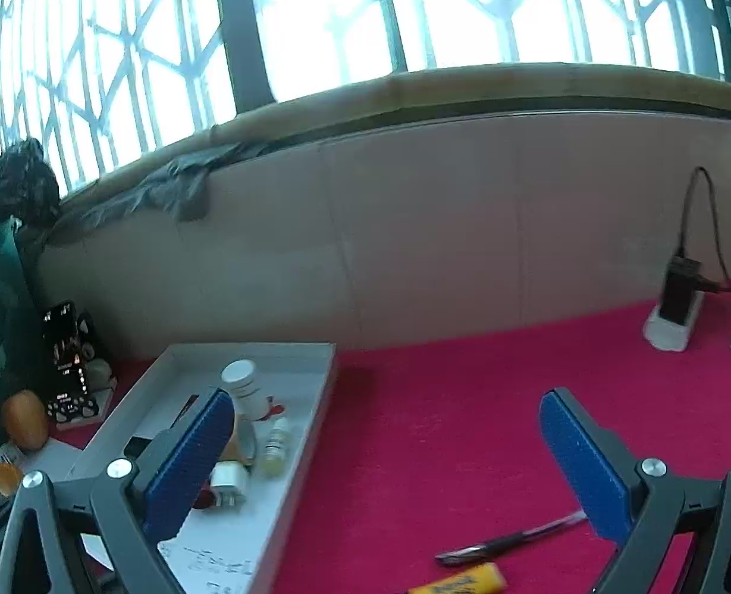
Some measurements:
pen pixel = (x=508, y=538)
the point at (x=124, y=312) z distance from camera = 472 millimeters
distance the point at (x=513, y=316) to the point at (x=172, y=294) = 439 millimeters
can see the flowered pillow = NO
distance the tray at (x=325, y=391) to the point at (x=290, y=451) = 70 millimeters
